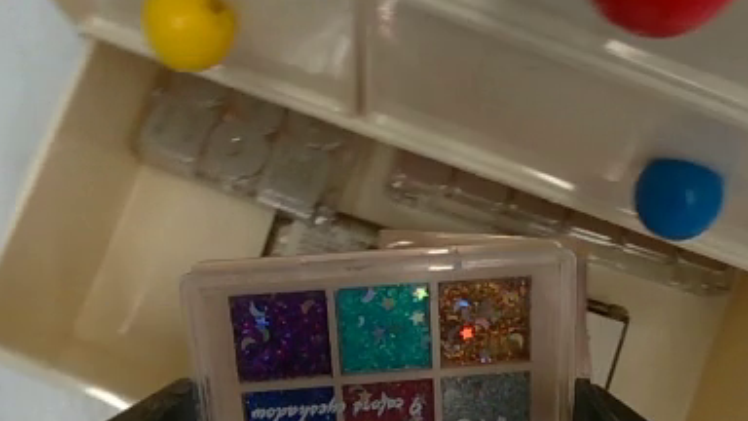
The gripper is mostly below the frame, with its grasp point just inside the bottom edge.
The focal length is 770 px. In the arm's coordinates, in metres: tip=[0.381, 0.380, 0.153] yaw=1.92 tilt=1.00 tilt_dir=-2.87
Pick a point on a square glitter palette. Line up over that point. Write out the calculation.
Square glitter palette: at (388, 388)
Spot straight below the gripper: (389, 402)
Offset right in the image ≈ 0.000 m
Offset up in the image ≈ 0.003 m
Image right, in the arm's axes = (cos(yaw), sin(yaw)) = (cos(1.92), sin(1.92)) = (-0.342, 0.940)
Image up, in the arm's axes = (-sin(yaw), cos(yaw)) = (-0.940, -0.342)
Move = offset right * image right + offset up * image up = 0.000 * (-0.342, 0.940) + 0.003 * (-0.940, -0.342) = (-0.003, -0.001) m
Goal = tip + move = (0.381, 0.380) + (-0.003, -0.001) = (0.378, 0.379) m
Distance to move = sqrt((-0.003)^2 + (-0.001)^2) = 0.003 m
Lined up to begin with (within 0.02 m)? 0.003 < 0.02, so yes
